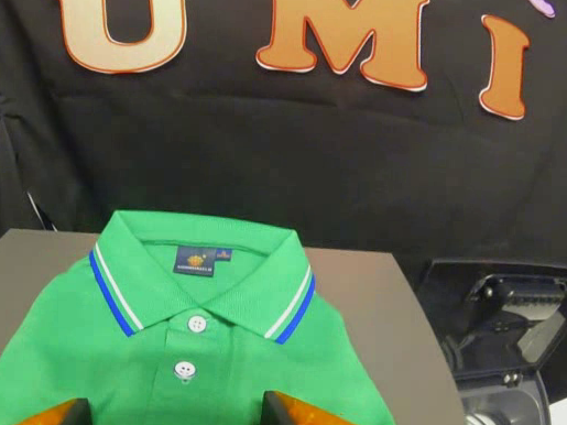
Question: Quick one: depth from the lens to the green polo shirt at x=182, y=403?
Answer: 13.4cm

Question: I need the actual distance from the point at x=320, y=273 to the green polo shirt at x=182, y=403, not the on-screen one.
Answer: 18.5cm

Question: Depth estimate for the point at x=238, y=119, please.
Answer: 81.4cm

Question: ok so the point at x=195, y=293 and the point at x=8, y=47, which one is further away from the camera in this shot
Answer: the point at x=8, y=47

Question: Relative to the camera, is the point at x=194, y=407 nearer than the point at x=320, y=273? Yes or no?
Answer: yes

